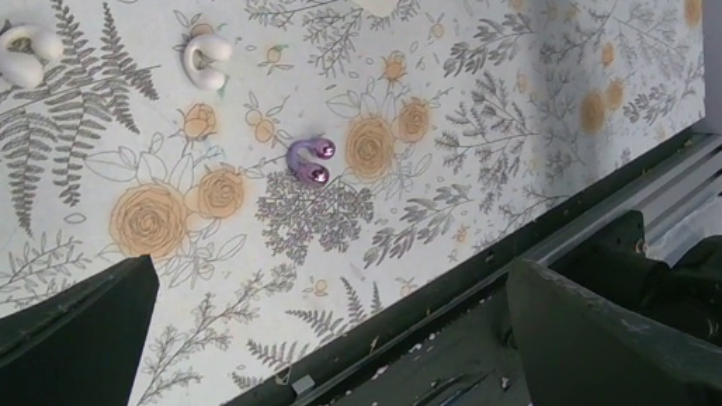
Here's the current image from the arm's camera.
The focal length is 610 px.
Counting sideways only, which of the purple earbud seen at (311, 173) or the white earbud seen at (17, 65) sits farther from the right side of the frame? the white earbud
Turn the picture a full 360 degrees. Is the purple earbud seen at (311, 173) now to the left or right of the white earbud seen at (17, 65)? right
